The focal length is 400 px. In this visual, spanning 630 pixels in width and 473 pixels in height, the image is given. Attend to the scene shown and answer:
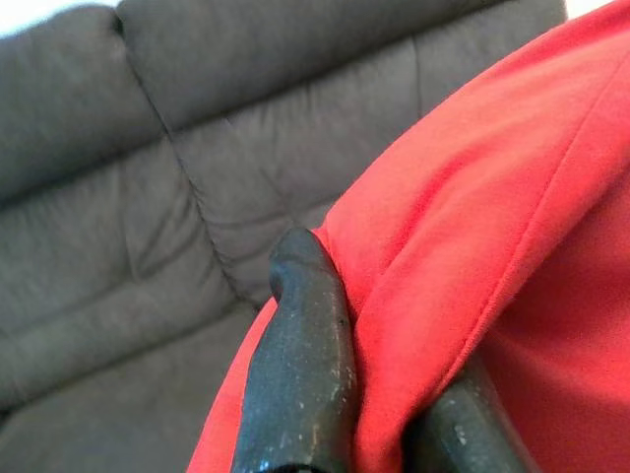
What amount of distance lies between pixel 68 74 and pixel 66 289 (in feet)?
1.049

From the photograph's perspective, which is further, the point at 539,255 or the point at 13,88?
the point at 13,88

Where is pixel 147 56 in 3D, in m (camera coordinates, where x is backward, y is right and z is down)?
(-0.559, -0.241, -0.252)

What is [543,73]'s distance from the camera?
85mm

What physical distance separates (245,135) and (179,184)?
0.436 feet

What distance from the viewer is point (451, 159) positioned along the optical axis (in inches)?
2.84

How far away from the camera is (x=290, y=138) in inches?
24.40

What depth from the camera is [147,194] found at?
0.629 meters

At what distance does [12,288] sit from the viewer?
61.0 centimetres

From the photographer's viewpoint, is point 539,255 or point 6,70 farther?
point 6,70

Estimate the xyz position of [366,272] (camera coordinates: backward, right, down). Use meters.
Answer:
(-0.071, 0.009, 0.007)

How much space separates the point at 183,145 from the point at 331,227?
59.7 centimetres

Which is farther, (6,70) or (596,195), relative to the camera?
(6,70)

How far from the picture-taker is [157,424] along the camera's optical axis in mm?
521

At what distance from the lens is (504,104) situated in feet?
0.265

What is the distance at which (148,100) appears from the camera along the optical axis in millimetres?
588

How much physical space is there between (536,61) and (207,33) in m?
0.552

